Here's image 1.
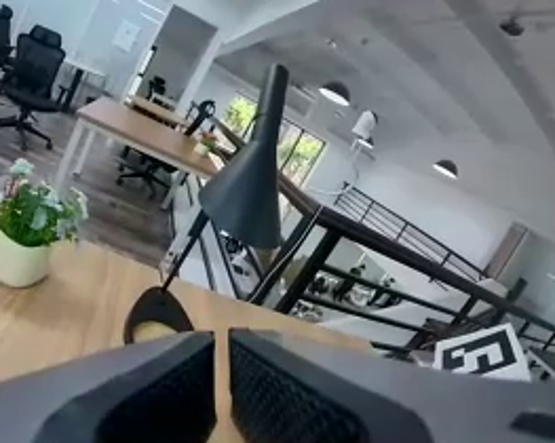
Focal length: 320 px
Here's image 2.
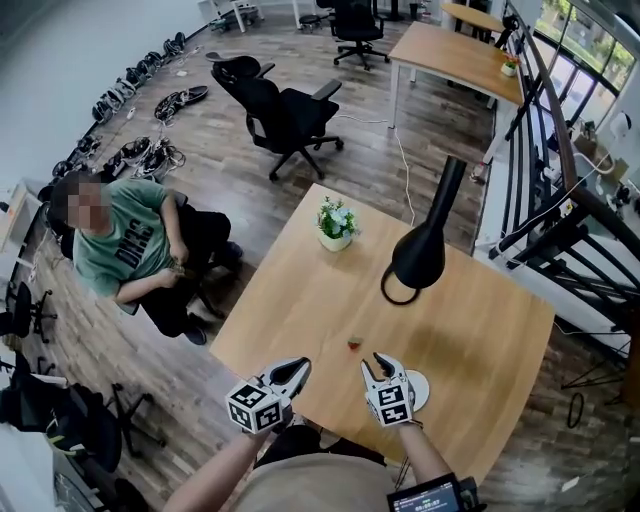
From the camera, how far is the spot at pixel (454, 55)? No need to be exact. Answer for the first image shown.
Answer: Roughly 3.7 meters.
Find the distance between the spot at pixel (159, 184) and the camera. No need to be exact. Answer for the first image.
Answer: Roughly 3.2 meters.
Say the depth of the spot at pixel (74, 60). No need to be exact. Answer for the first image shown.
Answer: Roughly 3.8 meters.
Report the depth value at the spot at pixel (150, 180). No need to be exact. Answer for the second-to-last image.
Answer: Roughly 3.1 meters.
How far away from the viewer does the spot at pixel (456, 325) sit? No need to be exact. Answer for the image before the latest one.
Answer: Roughly 2.1 meters.
